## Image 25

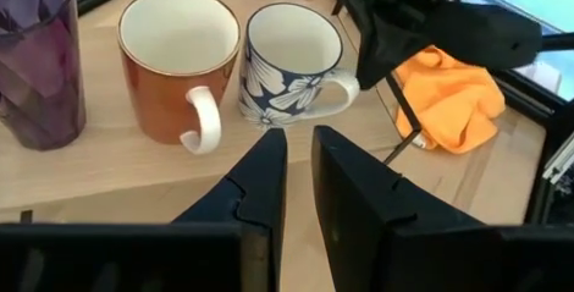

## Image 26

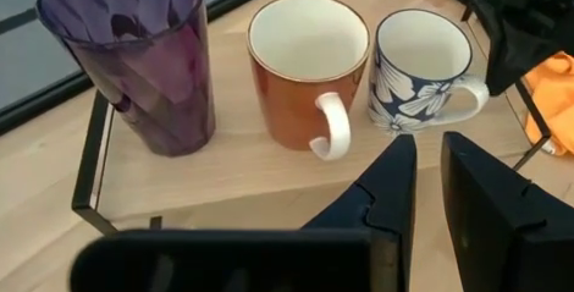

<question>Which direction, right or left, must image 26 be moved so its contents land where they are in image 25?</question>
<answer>left</answer>
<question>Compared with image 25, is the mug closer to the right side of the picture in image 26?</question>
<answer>yes</answer>
